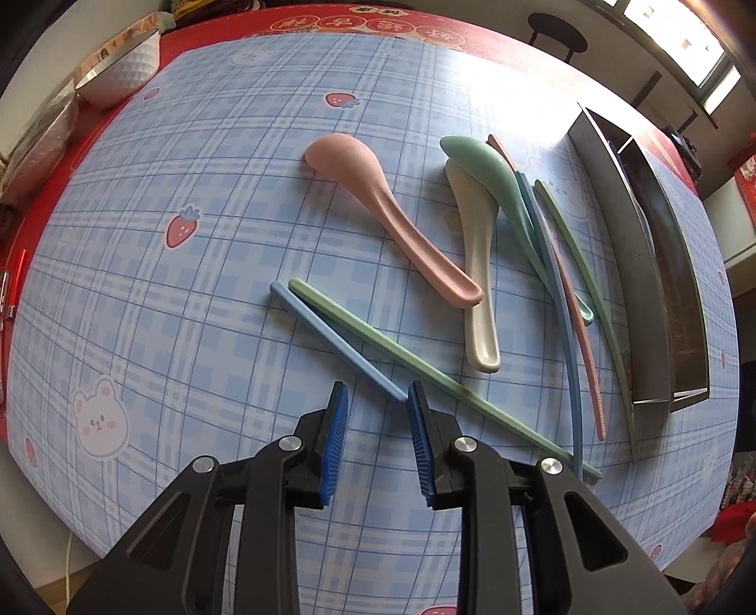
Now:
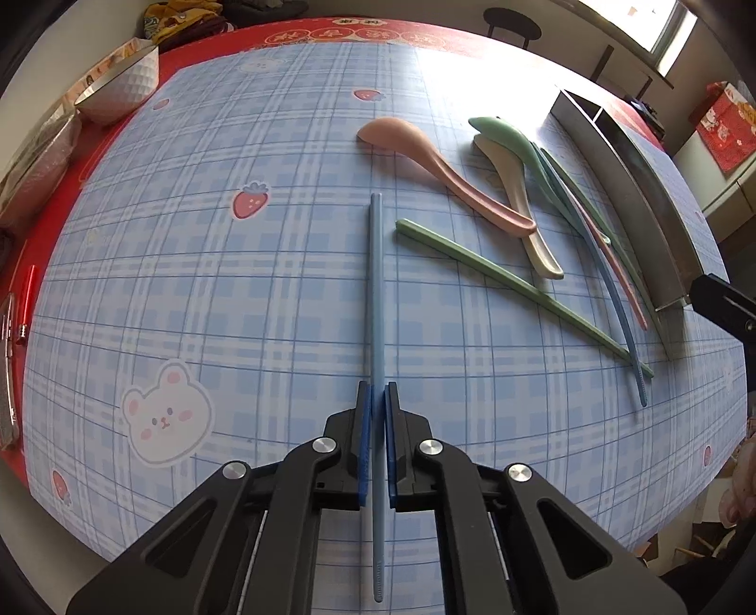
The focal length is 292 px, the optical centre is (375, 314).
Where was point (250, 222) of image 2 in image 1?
[176, 253]
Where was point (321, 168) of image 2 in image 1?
[253, 194]
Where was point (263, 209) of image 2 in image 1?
[189, 240]
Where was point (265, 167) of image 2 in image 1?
[205, 188]
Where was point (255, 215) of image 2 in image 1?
[182, 245]
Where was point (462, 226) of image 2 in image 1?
[388, 282]
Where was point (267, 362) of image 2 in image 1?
[168, 399]
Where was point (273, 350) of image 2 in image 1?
[173, 389]
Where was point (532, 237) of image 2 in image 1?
[476, 308]
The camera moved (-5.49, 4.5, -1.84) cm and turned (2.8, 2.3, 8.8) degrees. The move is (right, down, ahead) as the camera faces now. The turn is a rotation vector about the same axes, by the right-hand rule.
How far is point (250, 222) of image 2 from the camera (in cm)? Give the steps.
Same point in image 1: (176, 253)
Lens distortion: too large to triangulate
Depth ≈ 15.9 cm
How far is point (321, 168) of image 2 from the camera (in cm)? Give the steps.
Same point in image 1: (253, 194)
Lens distortion: too large to triangulate
Depth ≈ 17.7 cm
